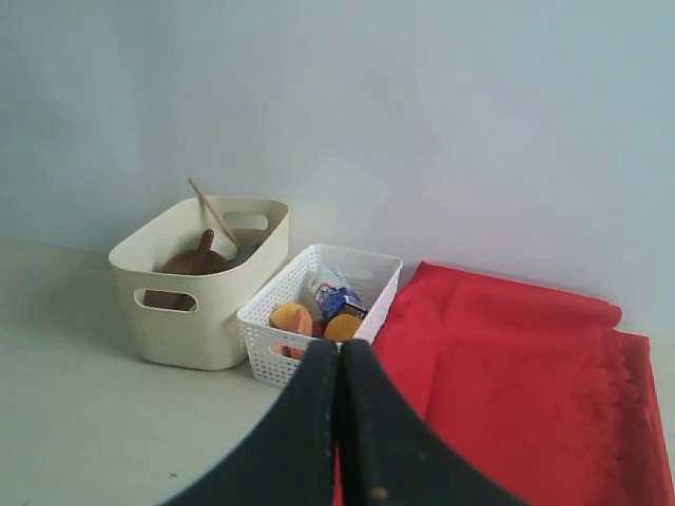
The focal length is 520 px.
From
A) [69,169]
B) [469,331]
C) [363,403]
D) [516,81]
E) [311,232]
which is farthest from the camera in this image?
[69,169]

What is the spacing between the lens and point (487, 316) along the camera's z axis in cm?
69.7

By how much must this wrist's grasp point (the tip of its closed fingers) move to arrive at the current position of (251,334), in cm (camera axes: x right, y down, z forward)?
(-9.9, 8.5, 48.3)

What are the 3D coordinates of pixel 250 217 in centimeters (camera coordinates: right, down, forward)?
(-13.4, -2.3, 81.9)

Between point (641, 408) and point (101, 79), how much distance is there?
32.90 inches

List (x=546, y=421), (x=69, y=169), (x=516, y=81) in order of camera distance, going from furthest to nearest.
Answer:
(x=69, y=169) → (x=516, y=81) → (x=546, y=421)

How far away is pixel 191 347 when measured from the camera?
0.636 metres

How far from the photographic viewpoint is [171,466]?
52.5cm

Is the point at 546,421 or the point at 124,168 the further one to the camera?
the point at 124,168

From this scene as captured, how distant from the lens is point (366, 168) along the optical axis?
0.723m

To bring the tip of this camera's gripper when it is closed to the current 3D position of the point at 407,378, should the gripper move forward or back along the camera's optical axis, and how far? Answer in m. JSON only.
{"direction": "forward", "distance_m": 0.477}

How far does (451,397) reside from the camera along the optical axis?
58.3 centimetres

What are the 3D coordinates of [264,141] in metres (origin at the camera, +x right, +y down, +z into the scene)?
(-0.104, -0.132, 0.758)

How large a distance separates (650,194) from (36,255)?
0.974 metres

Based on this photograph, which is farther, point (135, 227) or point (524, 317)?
point (135, 227)

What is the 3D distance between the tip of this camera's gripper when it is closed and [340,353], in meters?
0.016

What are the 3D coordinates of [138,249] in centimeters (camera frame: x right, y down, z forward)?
(-26.4, 2.3, 70.0)

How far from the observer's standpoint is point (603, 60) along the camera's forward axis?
1.881 feet

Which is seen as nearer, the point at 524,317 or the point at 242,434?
the point at 242,434

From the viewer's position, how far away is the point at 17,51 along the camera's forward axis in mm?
826

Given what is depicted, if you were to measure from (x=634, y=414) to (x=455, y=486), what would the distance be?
23.28 inches

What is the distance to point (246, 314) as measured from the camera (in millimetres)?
621

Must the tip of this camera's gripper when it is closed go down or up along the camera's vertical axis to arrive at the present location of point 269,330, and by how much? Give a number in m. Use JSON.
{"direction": "down", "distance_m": 0.077}

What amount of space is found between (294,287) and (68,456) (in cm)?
32.8

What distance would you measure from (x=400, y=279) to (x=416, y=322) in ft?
0.384

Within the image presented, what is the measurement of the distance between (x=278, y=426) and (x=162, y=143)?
0.803 meters

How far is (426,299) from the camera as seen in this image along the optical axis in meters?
0.715
